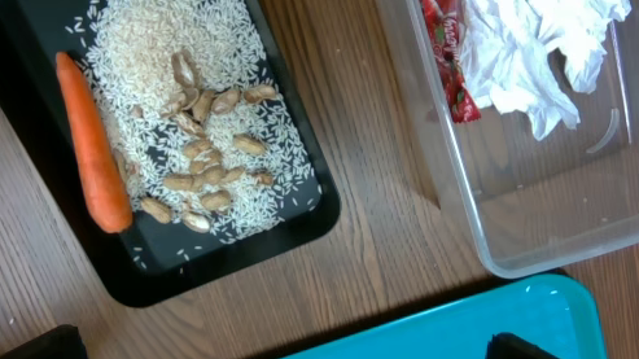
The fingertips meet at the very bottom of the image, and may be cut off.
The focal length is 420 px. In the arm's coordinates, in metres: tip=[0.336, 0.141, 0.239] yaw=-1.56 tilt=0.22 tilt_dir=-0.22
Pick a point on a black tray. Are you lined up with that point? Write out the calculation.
Black tray: at (13, 56)
Where the gripper would land: (270, 170)
Error right in the image ≈ -0.185 m
Error up in the image ≈ 0.084 m
Image right, in the arm's axes = (cos(yaw), sin(yaw)) = (cos(-1.56), sin(-1.56)) = (0.011, -1.000)
Image up, in the arm's axes = (-sin(yaw), cos(yaw)) = (1.000, 0.011)
Move = error right * image right + error up * image up = -0.185 * (0.011, -1.000) + 0.084 * (1.000, 0.011) = (0.082, 0.186) m
Target = tip + move = (0.336, 0.141) + (0.082, 0.186) = (0.418, 0.327) m
Distance to move = sqrt(0.082^2 + 0.186^2) = 0.203 m
Lined up (within 0.02 m)? 0.203 >= 0.02, so no
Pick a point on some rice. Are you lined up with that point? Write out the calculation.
Rice: at (174, 11)
Where the gripper would land: (270, 170)
Error right in the image ≈ -0.069 m
Error up in the image ≈ 0.115 m
Image right, in the arm's axes = (cos(yaw), sin(yaw)) = (cos(-1.56), sin(-1.56)) = (0.011, -1.000)
Image up, in the arm's axes = (-sin(yaw), cos(yaw)) = (1.000, 0.011)
Move = error right * image right + error up * image up = -0.069 * (0.011, -1.000) + 0.115 * (1.000, 0.011) = (0.114, 0.070) m
Target = tip + move = (0.336, 0.141) + (0.114, 0.070) = (0.450, 0.211) m
Distance to move = sqrt(0.114^2 + 0.070^2) = 0.134 m
Lined up (within 0.02 m)? 0.134 >= 0.02, so no
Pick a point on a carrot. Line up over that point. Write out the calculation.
Carrot: at (105, 192)
Where the gripper would land: (270, 170)
Error right in the image ≈ -0.121 m
Error up in the image ≈ -0.013 m
Image right, in the arm's axes = (cos(yaw), sin(yaw)) = (cos(-1.56), sin(-1.56)) = (0.011, -1.000)
Image up, in the arm's axes = (-sin(yaw), cos(yaw)) = (1.000, 0.011)
Move = error right * image right + error up * image up = -0.121 * (0.011, -1.000) + (-0.013) * (1.000, 0.011) = (-0.014, 0.121) m
Target = tip + move = (0.336, 0.141) + (-0.014, 0.121) = (0.322, 0.262) m
Distance to move = sqrt((-0.014)^2 + 0.121^2) = 0.122 m
Lined up to begin with (within 0.02 m)? 0.122 >= 0.02, so no
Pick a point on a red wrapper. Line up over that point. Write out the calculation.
Red wrapper: at (445, 7)
Where the gripper would land: (270, 170)
Error right in the image ≈ 0.112 m
Error up in the image ≈ 0.115 m
Image right, in the arm's axes = (cos(yaw), sin(yaw)) = (cos(-1.56), sin(-1.56)) = (0.011, -1.000)
Image up, in the arm's axes = (-sin(yaw), cos(yaw)) = (1.000, 0.011)
Move = error right * image right + error up * image up = 0.112 * (0.011, -1.000) + 0.115 * (1.000, 0.011) = (0.116, -0.111) m
Target = tip + move = (0.336, 0.141) + (0.116, -0.111) = (0.452, 0.030) m
Distance to move = sqrt(0.116^2 + (-0.111)^2) = 0.161 m
Lined up to begin with (within 0.02 m)? 0.161 >= 0.02, so no
